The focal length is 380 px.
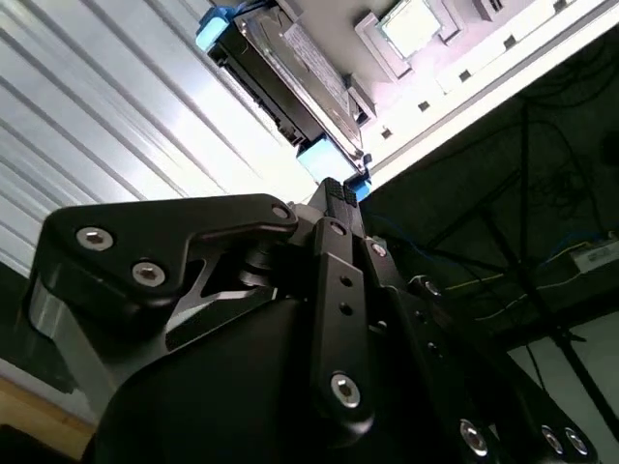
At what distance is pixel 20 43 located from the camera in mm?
325

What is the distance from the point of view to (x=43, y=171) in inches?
15.49

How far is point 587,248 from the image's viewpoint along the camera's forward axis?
131.1 cm

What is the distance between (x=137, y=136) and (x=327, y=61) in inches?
7.71

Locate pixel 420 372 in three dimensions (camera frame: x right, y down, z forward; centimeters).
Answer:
(2.3, 2.9, 7.8)

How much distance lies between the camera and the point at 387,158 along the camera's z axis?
1.187 feet

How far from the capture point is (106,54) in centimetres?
32.6

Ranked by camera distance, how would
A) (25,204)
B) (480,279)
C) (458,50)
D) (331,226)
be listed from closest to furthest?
(331,226), (458,50), (25,204), (480,279)

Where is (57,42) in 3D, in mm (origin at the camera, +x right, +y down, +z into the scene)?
(-214, -161, 322)

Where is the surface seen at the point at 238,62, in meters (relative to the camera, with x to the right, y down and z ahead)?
(-0.033, -0.079, 0.179)

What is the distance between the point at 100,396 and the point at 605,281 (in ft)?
5.82

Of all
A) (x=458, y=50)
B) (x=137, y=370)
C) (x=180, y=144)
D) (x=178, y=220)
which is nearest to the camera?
(x=137, y=370)

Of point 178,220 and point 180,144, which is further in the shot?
point 180,144

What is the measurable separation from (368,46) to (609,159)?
123.9 cm

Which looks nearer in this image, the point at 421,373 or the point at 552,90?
the point at 421,373

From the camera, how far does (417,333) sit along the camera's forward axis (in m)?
0.09

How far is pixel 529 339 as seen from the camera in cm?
157.0

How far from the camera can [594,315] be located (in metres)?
1.49

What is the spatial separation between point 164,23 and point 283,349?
12.70 inches

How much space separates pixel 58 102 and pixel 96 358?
1.228ft

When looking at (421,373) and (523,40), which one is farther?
(523,40)

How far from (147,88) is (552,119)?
1.17 m

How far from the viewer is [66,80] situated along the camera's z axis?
1.116 feet
